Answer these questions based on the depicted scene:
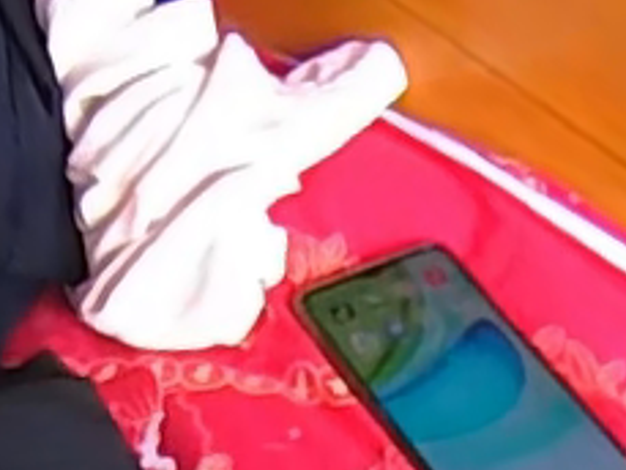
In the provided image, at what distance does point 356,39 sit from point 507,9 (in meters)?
0.097

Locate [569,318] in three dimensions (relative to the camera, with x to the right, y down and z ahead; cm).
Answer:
(10.5, 3.4, 62.9)

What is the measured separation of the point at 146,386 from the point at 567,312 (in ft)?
0.572

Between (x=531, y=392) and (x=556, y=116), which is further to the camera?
(x=556, y=116)

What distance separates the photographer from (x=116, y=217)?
0.643 metres

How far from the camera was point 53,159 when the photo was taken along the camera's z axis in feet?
2.159

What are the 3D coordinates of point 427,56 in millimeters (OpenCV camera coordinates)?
(53, -83, 716)

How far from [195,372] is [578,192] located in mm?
183

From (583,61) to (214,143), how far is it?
15.9cm

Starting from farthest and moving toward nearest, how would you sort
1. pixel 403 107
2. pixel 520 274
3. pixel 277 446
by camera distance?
pixel 403 107 > pixel 520 274 > pixel 277 446

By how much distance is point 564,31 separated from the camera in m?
0.646

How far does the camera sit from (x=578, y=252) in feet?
2.125

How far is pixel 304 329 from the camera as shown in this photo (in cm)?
63.3

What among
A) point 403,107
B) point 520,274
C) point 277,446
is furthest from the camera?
point 403,107

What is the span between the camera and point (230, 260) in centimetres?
63.2

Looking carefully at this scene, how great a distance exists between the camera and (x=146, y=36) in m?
0.689

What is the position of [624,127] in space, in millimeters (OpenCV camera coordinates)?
(128, -44, 639)

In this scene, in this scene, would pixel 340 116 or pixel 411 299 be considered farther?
pixel 340 116

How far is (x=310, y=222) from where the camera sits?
68.2cm

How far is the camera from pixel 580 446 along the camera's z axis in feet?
1.917

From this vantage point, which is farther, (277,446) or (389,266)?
(389,266)

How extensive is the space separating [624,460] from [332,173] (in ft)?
0.653

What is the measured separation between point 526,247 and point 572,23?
9.5 cm
